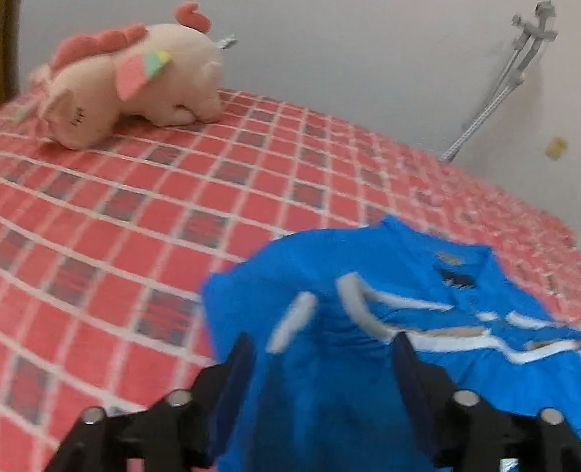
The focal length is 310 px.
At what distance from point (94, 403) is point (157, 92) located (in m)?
0.364

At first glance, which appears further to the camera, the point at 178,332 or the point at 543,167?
the point at 543,167

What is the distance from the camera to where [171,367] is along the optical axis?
178mm

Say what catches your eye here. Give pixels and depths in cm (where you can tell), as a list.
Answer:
- bed (70, 247): 21.6 cm
- blue jacket (371, 362)

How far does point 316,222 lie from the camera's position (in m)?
0.324

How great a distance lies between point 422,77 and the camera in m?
0.823

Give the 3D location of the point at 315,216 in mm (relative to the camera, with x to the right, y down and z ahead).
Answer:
(27, -21, 330)

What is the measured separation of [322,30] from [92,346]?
0.949 m

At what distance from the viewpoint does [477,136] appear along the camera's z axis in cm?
94.0

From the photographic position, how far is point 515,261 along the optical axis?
407 mm

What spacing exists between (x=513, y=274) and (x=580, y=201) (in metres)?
1.215

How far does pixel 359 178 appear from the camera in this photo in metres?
0.420

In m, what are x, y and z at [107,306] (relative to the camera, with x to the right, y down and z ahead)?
(-0.135, 0.047, 0.193)

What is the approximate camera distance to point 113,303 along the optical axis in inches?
7.73

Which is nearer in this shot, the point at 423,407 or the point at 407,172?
the point at 423,407

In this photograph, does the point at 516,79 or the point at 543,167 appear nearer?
the point at 516,79

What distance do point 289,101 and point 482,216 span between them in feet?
2.327

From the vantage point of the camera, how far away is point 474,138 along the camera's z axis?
3.117 feet
